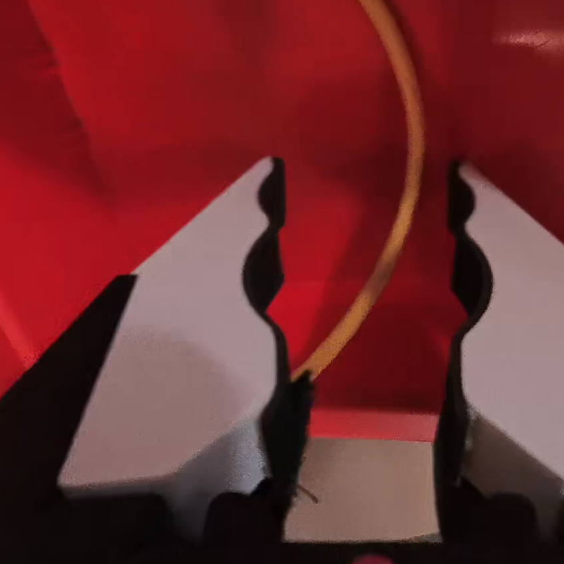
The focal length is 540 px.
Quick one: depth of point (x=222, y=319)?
Maybe 88 millimeters.
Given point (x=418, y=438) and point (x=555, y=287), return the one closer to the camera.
Point (x=555, y=287) is nearer the lens.
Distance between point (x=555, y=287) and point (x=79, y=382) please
They're about 74 millimeters apart.
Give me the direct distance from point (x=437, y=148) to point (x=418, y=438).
It's about 80 millimeters.
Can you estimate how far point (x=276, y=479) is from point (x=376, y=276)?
It comes to 70 millimeters.
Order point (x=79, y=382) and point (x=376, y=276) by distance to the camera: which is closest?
Point (x=79, y=382).
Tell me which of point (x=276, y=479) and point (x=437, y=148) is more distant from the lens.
That's point (x=437, y=148).
